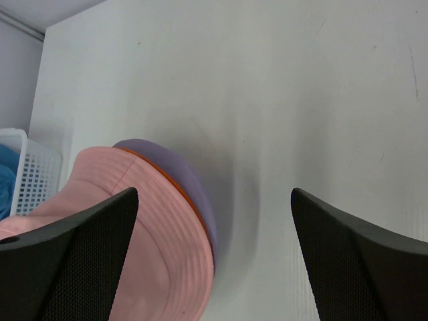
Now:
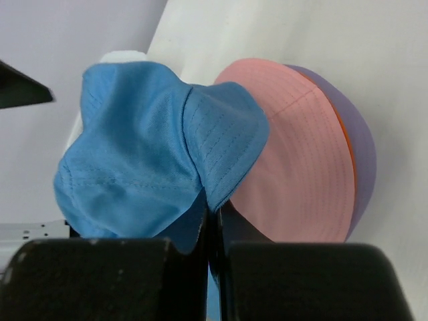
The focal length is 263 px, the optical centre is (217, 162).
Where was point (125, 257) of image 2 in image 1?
on the gripper
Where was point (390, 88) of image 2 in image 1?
[248, 126]
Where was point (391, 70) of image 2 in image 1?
[245, 111]
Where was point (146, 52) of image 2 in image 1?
[29, 119]
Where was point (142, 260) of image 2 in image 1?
on the gripper
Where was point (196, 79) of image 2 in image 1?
[88, 142]
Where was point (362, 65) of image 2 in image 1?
[224, 110]
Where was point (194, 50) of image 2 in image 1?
[79, 113]
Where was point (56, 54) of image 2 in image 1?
out of view
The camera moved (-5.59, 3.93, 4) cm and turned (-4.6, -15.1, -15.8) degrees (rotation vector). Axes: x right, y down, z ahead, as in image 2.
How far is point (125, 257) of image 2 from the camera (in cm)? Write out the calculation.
In image 1: it moves with the camera, so can't triangulate
Estimated depth ≈ 3.4 cm
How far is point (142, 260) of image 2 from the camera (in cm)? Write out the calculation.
In image 1: it moves with the camera, so can't triangulate
Estimated depth ≈ 3.3 cm
